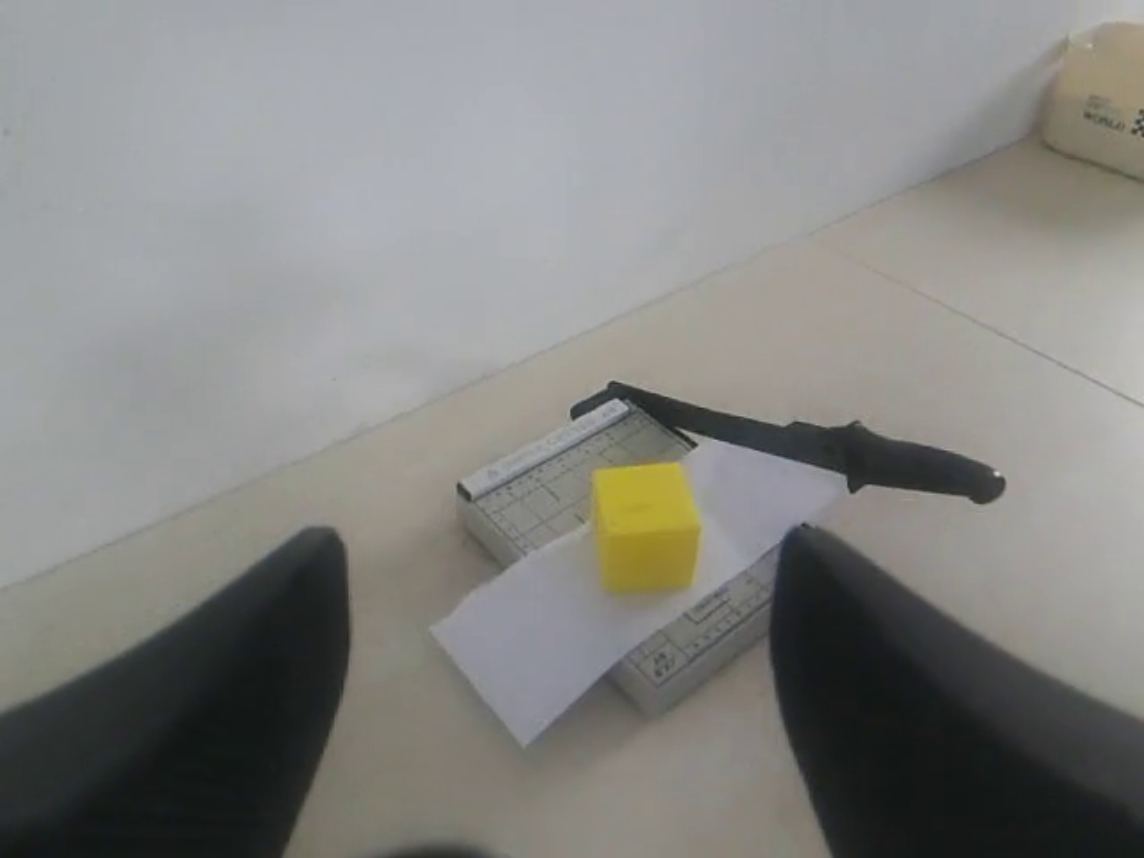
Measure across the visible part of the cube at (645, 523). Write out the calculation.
Real size ≈ 8.3 cm
Edge pixels: (641, 467), (651, 589)
Size in the image = √((651 − 641)² + (589 − 467)²) = 122 px
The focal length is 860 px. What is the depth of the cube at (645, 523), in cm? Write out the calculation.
Depth = focal length × real size ÷ size in the image = 860 × 8.3 ÷ 122 = 58.5 cm
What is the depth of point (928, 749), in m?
0.07
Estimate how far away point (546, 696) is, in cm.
54.2
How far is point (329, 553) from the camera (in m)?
0.11
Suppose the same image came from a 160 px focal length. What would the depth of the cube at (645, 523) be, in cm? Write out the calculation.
Depth = focal length × real size ÷ size in the image = 160 × 8.3 ÷ 122 = 10.9 cm
